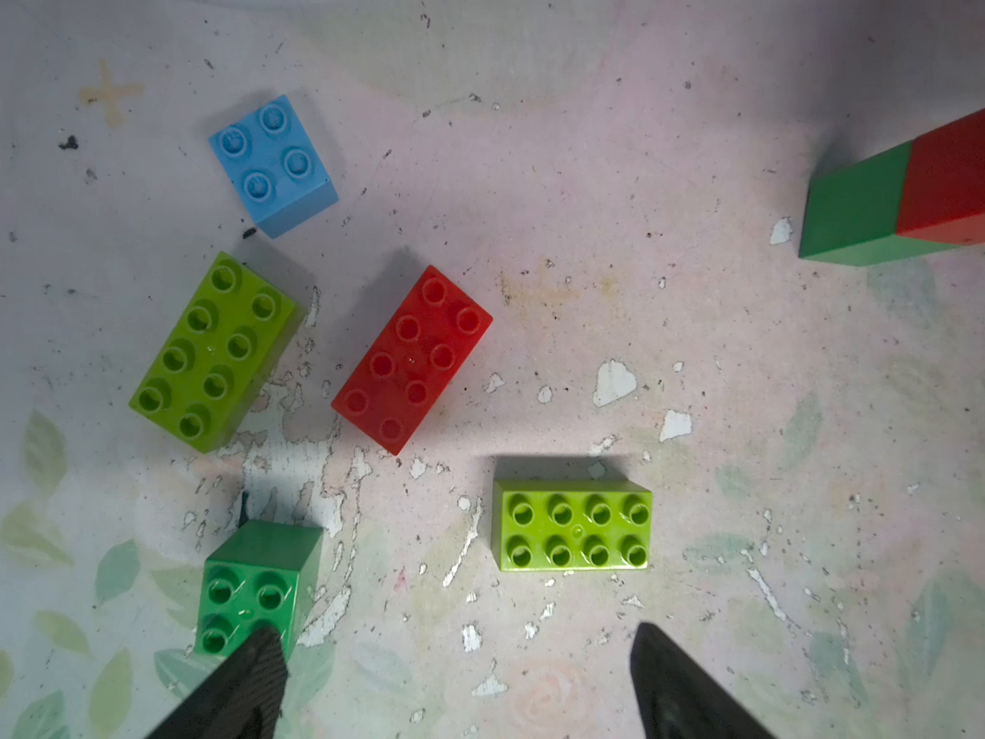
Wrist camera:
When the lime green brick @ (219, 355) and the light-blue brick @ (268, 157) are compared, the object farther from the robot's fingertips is the light-blue brick.
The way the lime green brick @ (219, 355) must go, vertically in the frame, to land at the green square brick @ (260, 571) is down.
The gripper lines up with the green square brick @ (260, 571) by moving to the left.
